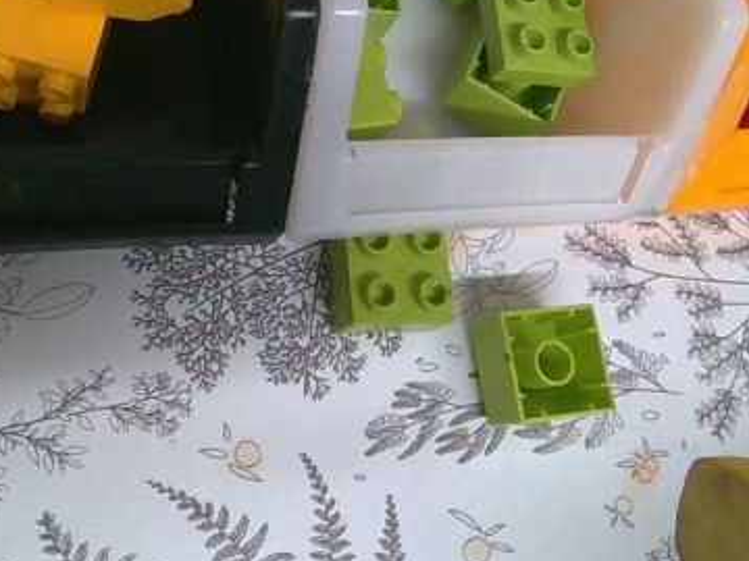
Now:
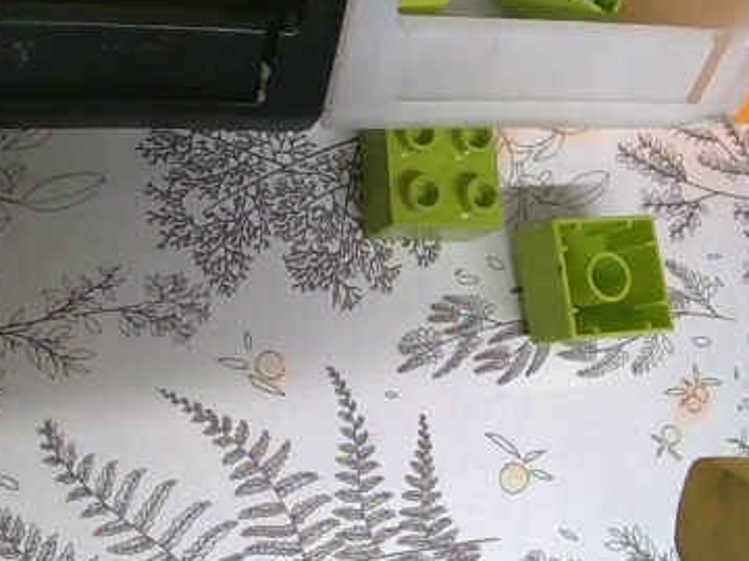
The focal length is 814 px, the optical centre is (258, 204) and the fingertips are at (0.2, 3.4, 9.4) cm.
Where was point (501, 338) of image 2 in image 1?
[460, 420]
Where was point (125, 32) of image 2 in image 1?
[107, 169]
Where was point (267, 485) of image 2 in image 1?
out of view
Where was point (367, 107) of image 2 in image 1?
[325, 221]
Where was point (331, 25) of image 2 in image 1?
[287, 158]
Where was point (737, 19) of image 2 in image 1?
[657, 127]
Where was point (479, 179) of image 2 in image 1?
[431, 279]
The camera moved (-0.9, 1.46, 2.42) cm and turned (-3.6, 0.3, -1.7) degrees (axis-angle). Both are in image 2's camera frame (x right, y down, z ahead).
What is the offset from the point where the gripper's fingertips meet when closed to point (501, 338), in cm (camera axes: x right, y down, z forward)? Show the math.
In image 1: (460, 420)
Lens distortion: small
Without the rotation = (460, 420) rotated by (3.6, -0.3, 1.7) degrees = (447, 372)
Disparity in x = 447 - 501 = -54 px
Pixels from centre = 447 - 258 = 189 px
Depth = (focal length * move right - pixels from centre * move ahead) / disparity = (814 * (-0.9) - 189 * 2.42) / (-54) = (-732.6 - 457.38) / (-54) = -1189.98 / (-54) = 22.0 cm
Right of the camera = (x - centre x) * depth / focal length = (501 - 258) * 22.0 / 814 = 6.6 cm
Down from the camera = (y - centre y) * depth / focal length = (338 - 204) * 22.0 / 814 = 3.6 cm
From the fingertips = (right, down, depth) - fingertips = (6.6, 3.6, 22.0) - (0.2, 3.4, 9.4) = (6.4, 0.2, 12.6) cm
Between the fingers? no
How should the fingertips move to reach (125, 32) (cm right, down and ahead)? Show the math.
In image 1: (107, 169)
Lens distortion: small
Without the rotation = (107, 169) rotated by (3.6, -0.3, 1.7) degrees = (104, 113)
Disparity in y = 113 - 32 = 81 px
Pixels from centre = 113 - 204 = -91 px
Depth = (focal length * move down - pixels from centre * move ahead) / disparity = (814 * 1.46 - (-91) * 2.42) / 81 = (1188.44 - (-220.22)) / 81 = 1408.66 / 81 = 17.4 cm
Right of the camera = (x - centre x) * depth / focal length = (125 - 258) * 17.4 / 814 = -2.8 cm
Down from the camera = (y - centre y) * depth / focal length = (32 - 204) * 17.4 / 814 = -3.7 cm
From the fingertips = (right, down, depth) - fingertips = (-2.8, -3.7, 17.4) - (0.2, 3.4, 9.4) = (-3.0, -7.1, 8.0) cm
Between the fingers? no
